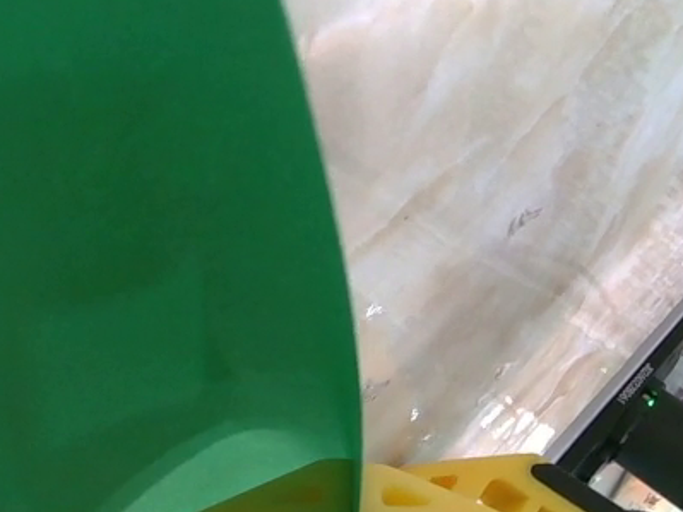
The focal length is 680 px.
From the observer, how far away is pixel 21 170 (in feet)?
0.20

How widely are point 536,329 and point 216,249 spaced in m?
0.16

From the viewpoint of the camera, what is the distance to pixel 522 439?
29.3cm

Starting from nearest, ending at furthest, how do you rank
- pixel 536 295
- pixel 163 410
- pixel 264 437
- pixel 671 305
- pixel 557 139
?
pixel 163 410
pixel 264 437
pixel 557 139
pixel 536 295
pixel 671 305

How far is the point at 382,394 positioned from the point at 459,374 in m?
0.04

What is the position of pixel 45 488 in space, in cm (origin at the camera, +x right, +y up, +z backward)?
(-3.7, -2.9, -8.5)

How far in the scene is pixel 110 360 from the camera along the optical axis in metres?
0.08

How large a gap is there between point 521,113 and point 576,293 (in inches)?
4.62

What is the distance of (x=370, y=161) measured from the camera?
10.0 cm

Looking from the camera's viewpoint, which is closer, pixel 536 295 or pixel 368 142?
pixel 368 142

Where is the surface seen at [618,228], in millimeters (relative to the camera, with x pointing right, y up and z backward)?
(93, 9, -225)

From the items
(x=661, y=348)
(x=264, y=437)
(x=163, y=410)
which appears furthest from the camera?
(x=661, y=348)

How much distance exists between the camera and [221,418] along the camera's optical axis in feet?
0.34

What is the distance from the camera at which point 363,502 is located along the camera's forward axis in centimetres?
7.8

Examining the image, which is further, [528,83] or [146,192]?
[528,83]

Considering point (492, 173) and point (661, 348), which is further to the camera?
point (661, 348)

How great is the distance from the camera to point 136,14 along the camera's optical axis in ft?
0.20

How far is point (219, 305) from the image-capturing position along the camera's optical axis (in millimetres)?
89

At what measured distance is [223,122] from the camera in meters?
0.07

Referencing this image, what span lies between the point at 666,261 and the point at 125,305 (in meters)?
0.31

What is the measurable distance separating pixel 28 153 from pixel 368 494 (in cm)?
5.3

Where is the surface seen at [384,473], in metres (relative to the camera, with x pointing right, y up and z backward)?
(0.005, -0.028, -0.086)
